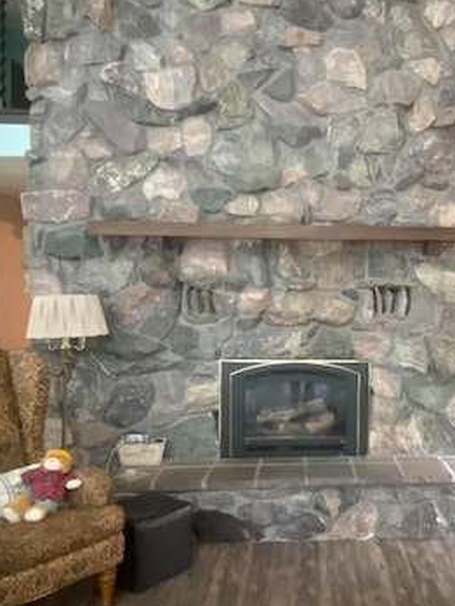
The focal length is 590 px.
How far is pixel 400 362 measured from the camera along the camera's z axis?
11.7 ft

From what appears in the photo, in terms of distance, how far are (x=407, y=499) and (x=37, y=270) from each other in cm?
251

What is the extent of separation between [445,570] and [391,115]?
2.59 m

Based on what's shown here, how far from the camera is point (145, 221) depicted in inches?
141

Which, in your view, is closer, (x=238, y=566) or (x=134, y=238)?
(x=238, y=566)

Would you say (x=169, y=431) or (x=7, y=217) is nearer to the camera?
(x=169, y=431)

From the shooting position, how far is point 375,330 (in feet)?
11.8

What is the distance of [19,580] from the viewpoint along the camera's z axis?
7.93 ft

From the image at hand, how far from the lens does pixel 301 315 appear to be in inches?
143

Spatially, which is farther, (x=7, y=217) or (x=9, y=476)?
(x=7, y=217)

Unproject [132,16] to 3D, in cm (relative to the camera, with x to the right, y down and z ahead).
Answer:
(-49, -165, 369)

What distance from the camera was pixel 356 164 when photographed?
3.53 meters

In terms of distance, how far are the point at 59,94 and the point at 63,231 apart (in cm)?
79

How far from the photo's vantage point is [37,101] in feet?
12.4

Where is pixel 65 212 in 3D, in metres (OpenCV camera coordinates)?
(-0.88, -0.51, 3.73)

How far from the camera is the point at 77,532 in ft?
8.45

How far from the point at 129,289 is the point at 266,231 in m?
0.92

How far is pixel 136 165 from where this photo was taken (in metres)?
3.69

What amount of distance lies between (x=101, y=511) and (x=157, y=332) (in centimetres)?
128

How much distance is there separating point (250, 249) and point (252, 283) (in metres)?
0.21

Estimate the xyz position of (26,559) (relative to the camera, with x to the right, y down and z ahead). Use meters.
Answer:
(-0.73, 0.99, 2.43)

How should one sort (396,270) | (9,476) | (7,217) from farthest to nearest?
(7,217) > (396,270) > (9,476)

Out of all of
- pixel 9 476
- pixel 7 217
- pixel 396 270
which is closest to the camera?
pixel 9 476
